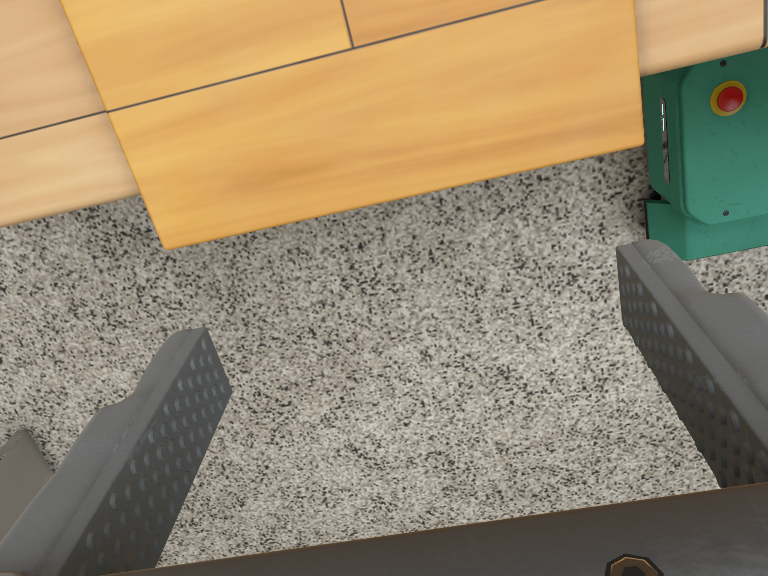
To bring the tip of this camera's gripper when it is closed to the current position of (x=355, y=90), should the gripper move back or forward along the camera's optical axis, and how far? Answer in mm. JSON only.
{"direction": "forward", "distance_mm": 207}

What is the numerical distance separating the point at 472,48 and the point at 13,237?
1.225m

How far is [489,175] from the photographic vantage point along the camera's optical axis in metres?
0.376

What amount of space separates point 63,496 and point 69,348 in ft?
4.710

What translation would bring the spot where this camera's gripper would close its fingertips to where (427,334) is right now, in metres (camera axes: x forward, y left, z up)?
(1.182, -0.085, -0.089)

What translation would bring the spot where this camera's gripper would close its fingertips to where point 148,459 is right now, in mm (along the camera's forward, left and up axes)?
(-35, 50, -23)

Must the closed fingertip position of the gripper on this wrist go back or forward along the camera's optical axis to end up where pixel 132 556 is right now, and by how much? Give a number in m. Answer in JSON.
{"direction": "back", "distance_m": 0.045}

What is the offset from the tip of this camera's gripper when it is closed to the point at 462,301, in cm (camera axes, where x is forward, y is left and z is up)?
(114.4, -15.3, -1.9)

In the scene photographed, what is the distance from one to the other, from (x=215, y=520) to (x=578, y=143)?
1493mm

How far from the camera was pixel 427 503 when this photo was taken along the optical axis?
153.6cm

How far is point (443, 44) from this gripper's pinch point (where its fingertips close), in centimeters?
24.1

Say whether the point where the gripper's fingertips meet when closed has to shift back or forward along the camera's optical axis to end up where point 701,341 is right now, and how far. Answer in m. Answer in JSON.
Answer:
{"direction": "back", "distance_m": 0.049}

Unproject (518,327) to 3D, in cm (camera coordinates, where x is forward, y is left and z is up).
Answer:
(131.7, -27.8, -8.2)

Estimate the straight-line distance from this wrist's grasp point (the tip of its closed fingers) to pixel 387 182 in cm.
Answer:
24.0

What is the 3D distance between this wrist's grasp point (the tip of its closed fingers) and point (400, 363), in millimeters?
1226

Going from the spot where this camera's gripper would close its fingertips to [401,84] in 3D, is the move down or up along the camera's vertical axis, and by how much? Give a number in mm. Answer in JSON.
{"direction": "up", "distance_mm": 122}

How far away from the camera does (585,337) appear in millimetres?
1320

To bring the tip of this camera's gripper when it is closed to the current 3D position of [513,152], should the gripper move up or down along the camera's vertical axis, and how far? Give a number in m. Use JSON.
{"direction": "up", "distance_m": 0.087}

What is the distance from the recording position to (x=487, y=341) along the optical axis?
4.379 ft

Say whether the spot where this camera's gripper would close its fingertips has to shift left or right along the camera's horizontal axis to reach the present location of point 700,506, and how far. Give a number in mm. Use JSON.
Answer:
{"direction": "right", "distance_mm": 23}
